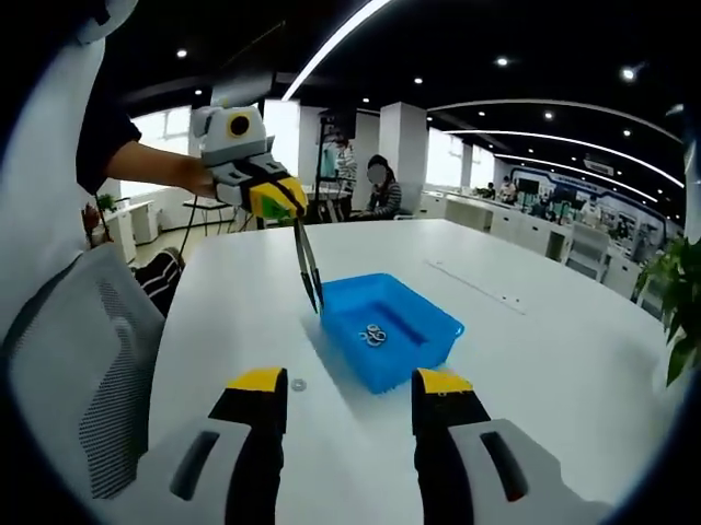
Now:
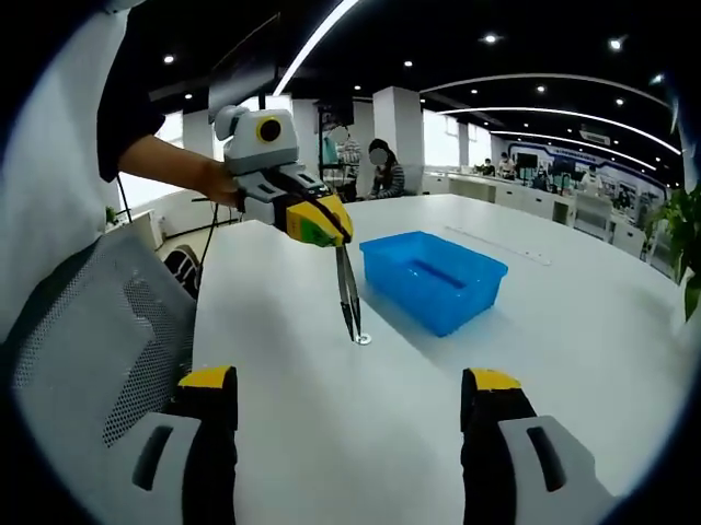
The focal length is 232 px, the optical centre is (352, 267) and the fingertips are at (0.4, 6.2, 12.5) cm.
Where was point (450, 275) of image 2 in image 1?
[408, 324]
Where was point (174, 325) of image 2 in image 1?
[142, 340]
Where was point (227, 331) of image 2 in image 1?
[188, 353]
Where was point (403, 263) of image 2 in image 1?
[362, 306]
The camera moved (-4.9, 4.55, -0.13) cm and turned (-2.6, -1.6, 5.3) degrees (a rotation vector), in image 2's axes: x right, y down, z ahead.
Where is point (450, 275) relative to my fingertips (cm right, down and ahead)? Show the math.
In image 1: (408, 324)
Lens distortion: small
With the camera's turn undone = (408, 324) rotated by (2.6, 1.6, -5.3) degrees = (419, 308)
Parallax in y = 308 − 275 = 33 px
Pixels from centre = 308 − 267 = 41 px
Depth = (focal length × move down − pixels from centre × move ahead) ÷ parallax = (232 × 4.55 − 41 × (-0.13)) ÷ 33 = (1055.6 − (-5.33)) ÷ 33 = 1060.93 ÷ 33 = 32.1 cm
Right of the camera ≈ 14.6 cm
Down from the camera ≈ 1.2 cm
Offset = (right, down, depth) − fingertips = (14.6, 1.2, 32.1) − (0.4, 6.2, 12.5) = (14.2, -5.0, 19.6) cm
Between the fingers? no
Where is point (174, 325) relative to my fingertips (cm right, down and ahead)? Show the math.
In image 1: (142, 340)
Lens distortion: too large to triangulate
Estimated depth ≈ 23.7 cm
Right of the camera ≈ -23.8 cm
Down from the camera ≈ 7.8 cm
Offset = (right, down, depth) − fingertips = (-23.8, 7.8, 23.7) − (0.4, 6.2, 12.5) = (-24.2, 1.6, 11.2) cm
Between the fingers? no
